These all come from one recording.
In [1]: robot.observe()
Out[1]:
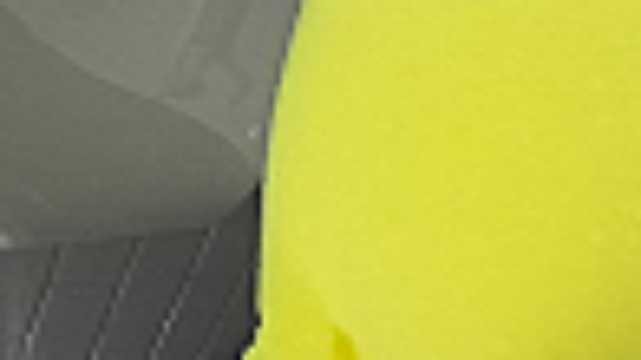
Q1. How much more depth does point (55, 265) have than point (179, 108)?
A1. 27.3 cm

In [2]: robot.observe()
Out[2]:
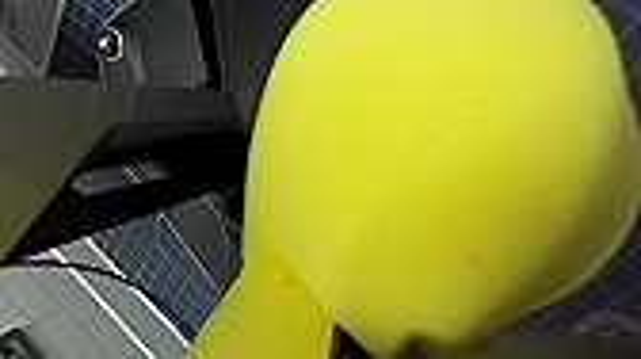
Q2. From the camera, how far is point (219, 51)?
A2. 52.4 cm

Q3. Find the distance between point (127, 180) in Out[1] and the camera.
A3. 36.5 cm

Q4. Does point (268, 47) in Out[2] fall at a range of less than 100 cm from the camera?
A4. yes

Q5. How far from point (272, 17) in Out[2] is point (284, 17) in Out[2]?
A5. 2.0 cm

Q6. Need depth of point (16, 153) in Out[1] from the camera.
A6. 31.9 cm

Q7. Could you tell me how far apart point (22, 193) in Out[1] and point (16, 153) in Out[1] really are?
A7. 3.1 cm

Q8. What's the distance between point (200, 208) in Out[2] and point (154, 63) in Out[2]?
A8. 25.1 cm

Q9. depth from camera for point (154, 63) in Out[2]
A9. 54.3 cm

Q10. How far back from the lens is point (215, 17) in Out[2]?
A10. 52.8 cm

